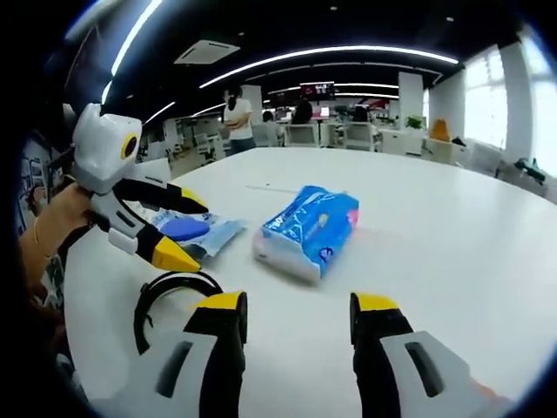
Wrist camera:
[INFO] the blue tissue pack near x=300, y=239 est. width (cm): 8
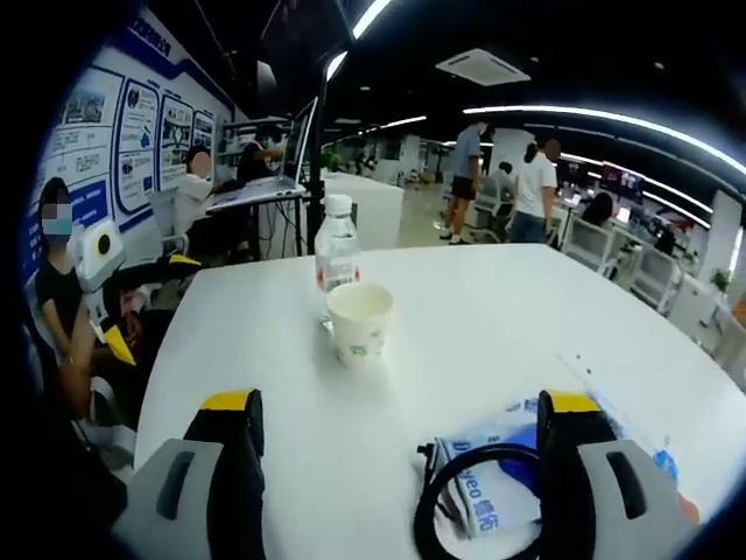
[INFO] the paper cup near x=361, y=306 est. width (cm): 5
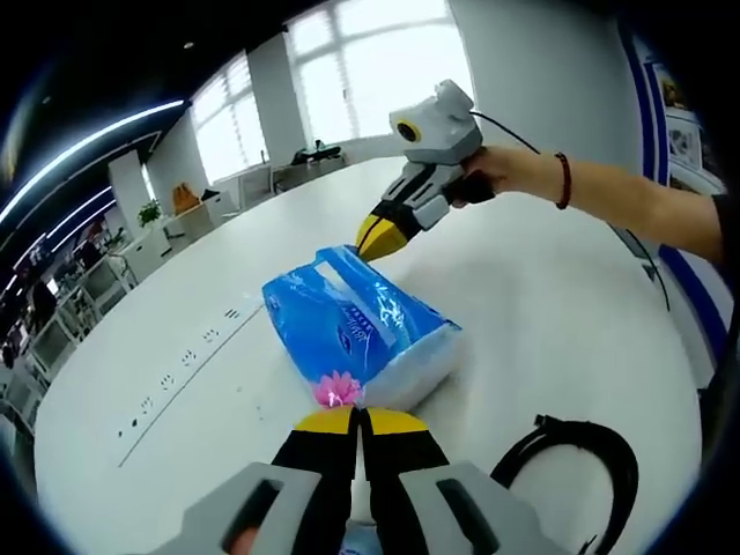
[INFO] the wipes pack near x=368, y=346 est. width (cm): 8
